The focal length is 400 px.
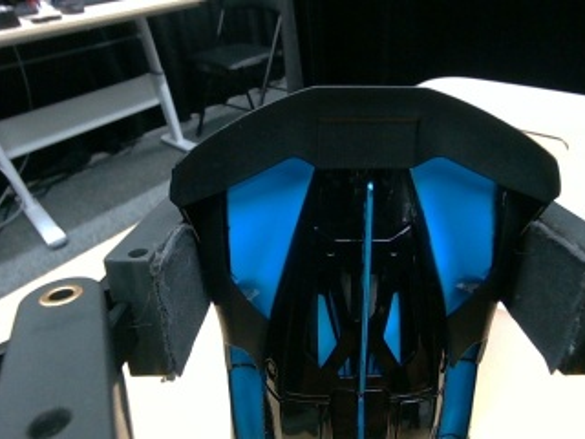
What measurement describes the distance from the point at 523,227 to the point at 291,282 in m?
0.051

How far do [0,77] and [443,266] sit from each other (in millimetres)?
2243

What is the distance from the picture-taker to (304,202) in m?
0.081

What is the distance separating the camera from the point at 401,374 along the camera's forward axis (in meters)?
0.092

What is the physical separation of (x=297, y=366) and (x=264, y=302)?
0.75 inches

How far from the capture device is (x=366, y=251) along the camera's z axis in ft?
0.275

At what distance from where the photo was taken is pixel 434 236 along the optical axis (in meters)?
0.080

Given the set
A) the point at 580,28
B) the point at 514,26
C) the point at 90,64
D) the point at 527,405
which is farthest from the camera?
the point at 90,64

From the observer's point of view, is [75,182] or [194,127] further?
[194,127]

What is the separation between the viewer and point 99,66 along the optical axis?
6.756 feet

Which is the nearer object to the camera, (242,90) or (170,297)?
(170,297)

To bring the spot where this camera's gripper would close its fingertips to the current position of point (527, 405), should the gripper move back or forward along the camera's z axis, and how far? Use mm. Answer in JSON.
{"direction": "forward", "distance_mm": 151}

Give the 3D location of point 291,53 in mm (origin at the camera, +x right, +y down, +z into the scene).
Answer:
(0, -658, 1582)

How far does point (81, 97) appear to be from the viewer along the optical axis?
77.85 inches

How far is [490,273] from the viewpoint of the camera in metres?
0.082

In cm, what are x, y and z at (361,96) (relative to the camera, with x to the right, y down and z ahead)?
(1.2, -2.2, 7.0)

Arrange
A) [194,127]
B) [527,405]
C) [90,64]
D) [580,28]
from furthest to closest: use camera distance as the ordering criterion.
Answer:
1. [194,127]
2. [90,64]
3. [580,28]
4. [527,405]

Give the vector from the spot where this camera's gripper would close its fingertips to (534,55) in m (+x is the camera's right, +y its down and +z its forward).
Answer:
(0.701, -0.489, 1.006)

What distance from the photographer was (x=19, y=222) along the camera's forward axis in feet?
5.915

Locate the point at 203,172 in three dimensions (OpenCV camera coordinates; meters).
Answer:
(-0.017, -0.009, 0.077)

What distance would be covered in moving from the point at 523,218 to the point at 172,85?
2.543 metres

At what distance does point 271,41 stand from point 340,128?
2856mm

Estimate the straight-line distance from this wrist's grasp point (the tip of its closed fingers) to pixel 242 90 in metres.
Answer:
2.690

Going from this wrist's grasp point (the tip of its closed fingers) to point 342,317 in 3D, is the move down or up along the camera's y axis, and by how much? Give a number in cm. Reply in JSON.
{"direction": "down", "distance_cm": 2.0}

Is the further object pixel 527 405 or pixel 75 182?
pixel 75 182

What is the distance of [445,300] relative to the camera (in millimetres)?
85

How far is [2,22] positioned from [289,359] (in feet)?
5.548
